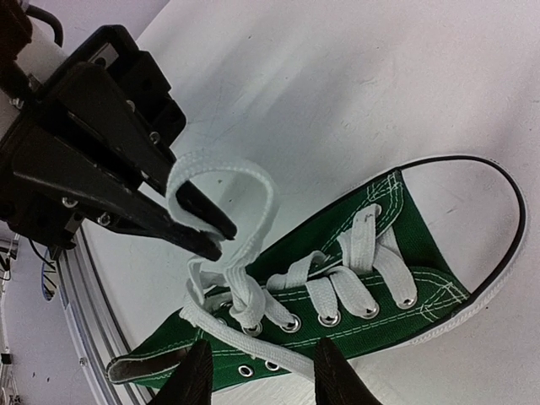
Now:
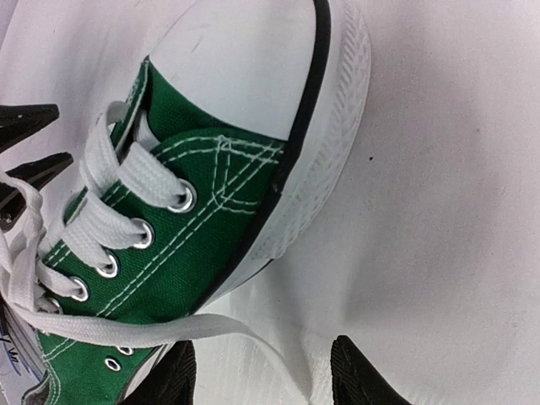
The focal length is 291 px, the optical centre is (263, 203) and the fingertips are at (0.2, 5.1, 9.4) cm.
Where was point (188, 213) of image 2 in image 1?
[403, 310]
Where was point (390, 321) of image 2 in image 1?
out of view
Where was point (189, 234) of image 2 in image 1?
[393, 320]
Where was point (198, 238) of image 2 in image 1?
[396, 323]
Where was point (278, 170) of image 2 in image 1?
[459, 306]
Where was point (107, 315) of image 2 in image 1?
[293, 347]
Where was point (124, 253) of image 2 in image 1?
[349, 316]
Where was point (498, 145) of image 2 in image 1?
out of view
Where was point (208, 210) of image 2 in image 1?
[414, 312]
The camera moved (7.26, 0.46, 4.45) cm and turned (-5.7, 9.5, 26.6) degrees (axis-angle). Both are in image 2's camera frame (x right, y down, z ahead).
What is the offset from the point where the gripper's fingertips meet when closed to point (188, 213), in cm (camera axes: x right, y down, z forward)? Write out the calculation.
In image 1: (403, 310)
Lens distortion: too large to triangulate
Depth ≈ 7.5 cm
Right of the camera = (x - centre x) × depth / focal length = (188 - 263) × 7.5 / 291 = -1.9 cm
Down from the camera = (y - centre y) × depth / focal length = (213 - 203) × 7.5 / 291 = 0.3 cm
Offset = (right, down, depth) - fingertips = (-1.9, 0.3, 7.5) - (0.2, 5.1, 9.4) = (-2.1, -4.8, -1.9) cm
Between the fingers? no
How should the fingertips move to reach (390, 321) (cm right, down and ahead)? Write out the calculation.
In image 1: out of view, so can't triangulate
Depth ≈ 9.4 cm
Right of the camera ≈ 4.7 cm
Down from the camera ≈ 4.3 cm
Offset = (right, down, depth) - fingertips = (4.7, 4.3, 9.4) - (0.2, 5.1, 9.4) = (4.5, -0.8, 0.0) cm
Between the fingers? maybe
